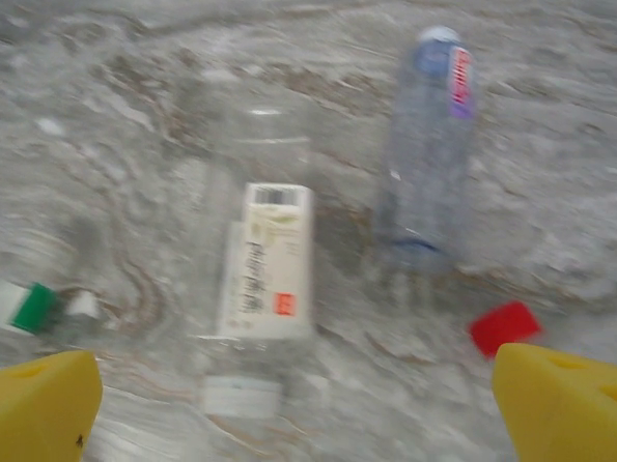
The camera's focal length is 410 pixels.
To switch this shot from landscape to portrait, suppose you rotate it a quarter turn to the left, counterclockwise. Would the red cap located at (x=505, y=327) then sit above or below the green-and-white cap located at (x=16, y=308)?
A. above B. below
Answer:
A
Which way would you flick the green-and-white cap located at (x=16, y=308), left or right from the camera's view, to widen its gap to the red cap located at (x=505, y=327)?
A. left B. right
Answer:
A
